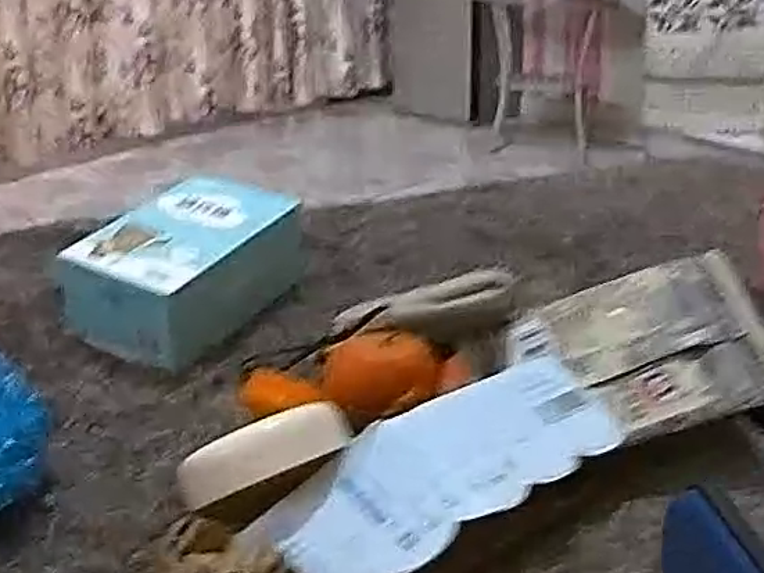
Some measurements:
- Compared to the teal box seen at <183, 272>, is the white scalloped paper seen at <454, 469> down or up on screen?
= down
- Relative to the teal box seen at <183, 272>, where is the printed wrapper seen at <669, 330> along the camera's left/right, up/down and forward/back axes? In m, please. Roughly is fine.
= right by 0.20, then down by 0.02, then back by 0.05
- Imagine someone sliding the teal box seen at <183, 272> over to the white scalloped paper seen at <454, 469>. Right or left, in the image?
= right
